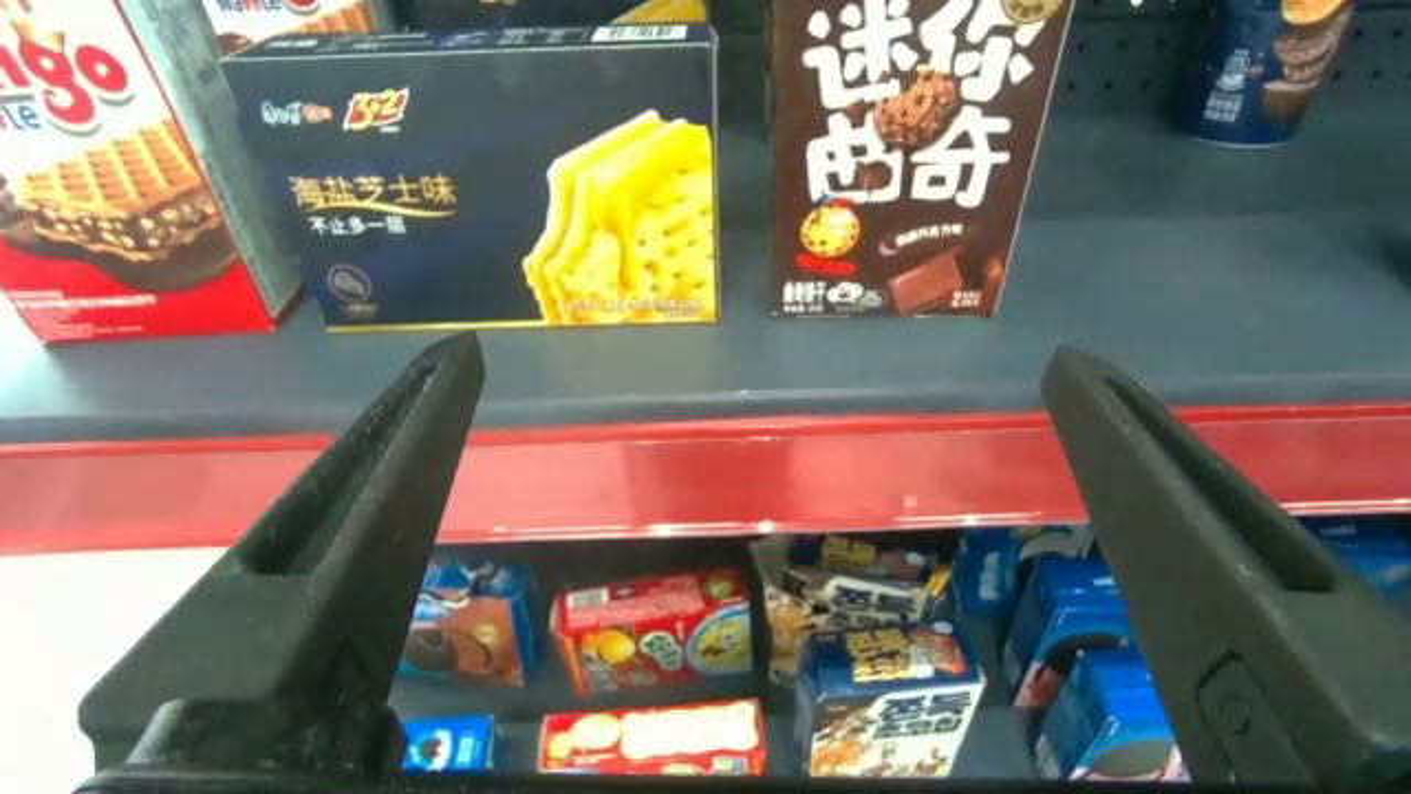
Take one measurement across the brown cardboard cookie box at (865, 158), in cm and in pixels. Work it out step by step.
True size ≈ 9.1 cm
Edge pixels: (772, 158), (1035, 158)
Apparent size = 1035 − 772 = 263 px
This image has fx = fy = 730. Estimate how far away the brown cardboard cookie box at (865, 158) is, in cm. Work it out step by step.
Distance from the camera = focal length × true size / apparent size = 730 × 9.1 / 263 = 25.3 cm
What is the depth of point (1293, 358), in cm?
27.1
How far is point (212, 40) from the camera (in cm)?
26.1
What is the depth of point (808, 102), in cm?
24.0
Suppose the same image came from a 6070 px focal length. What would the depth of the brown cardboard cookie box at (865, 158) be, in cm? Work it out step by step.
Distance from the camera = focal length × true size / apparent size = 6070 × 9.1 / 263 = 210.0 cm
